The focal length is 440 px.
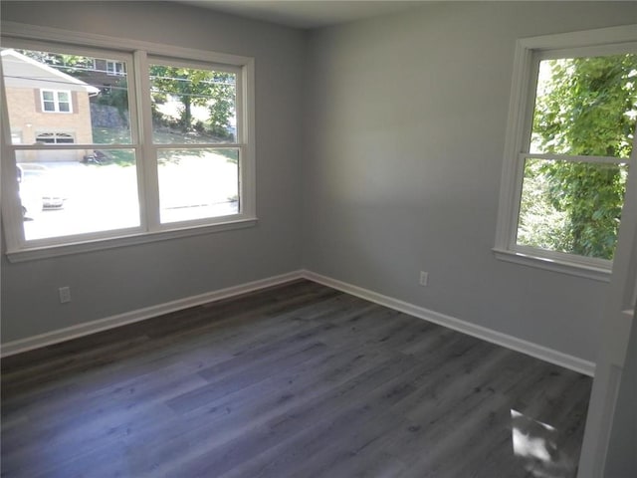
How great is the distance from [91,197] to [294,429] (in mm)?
2294

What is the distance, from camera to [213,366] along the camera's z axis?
118 inches

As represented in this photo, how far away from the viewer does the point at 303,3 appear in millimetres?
3383

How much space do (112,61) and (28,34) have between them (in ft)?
1.83

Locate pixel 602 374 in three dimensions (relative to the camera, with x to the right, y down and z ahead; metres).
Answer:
(0.92, 0.44, 1.42)

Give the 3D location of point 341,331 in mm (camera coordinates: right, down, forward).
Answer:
(191, 753, 3588)

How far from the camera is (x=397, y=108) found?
3773 mm

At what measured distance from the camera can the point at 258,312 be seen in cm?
392

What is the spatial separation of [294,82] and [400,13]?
1.26m

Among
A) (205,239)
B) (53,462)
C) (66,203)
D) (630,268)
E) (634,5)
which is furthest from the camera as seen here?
(205,239)

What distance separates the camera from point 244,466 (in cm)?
210

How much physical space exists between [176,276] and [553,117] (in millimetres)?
3205

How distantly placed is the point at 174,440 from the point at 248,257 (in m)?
2.29

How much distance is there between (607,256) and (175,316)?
3.31 meters

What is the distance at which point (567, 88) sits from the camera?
291 centimetres

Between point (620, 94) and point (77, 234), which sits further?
point (77, 234)

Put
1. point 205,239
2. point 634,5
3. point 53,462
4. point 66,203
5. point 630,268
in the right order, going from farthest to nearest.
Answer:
point 205,239 > point 66,203 > point 634,5 > point 53,462 > point 630,268

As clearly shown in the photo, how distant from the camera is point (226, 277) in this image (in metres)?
4.24

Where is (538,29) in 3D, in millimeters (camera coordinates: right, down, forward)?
(1463, -1390, 2912)

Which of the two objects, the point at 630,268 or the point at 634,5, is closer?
the point at 630,268

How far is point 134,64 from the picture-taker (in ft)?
11.1

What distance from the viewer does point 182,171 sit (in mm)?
3824
